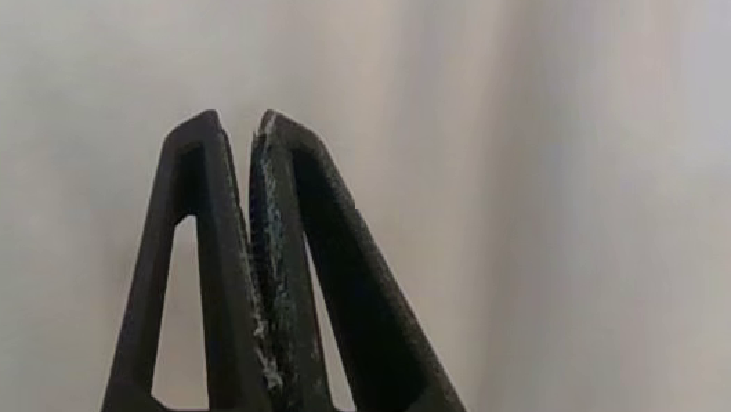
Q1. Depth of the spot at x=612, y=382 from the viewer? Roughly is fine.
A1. roughly 0.19 m

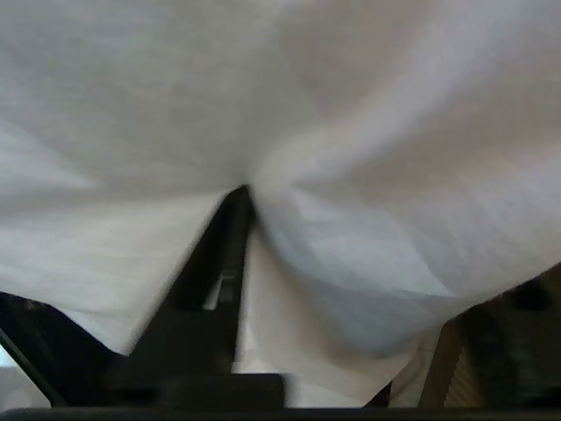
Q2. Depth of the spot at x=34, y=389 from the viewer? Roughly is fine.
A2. roughly 0.39 m

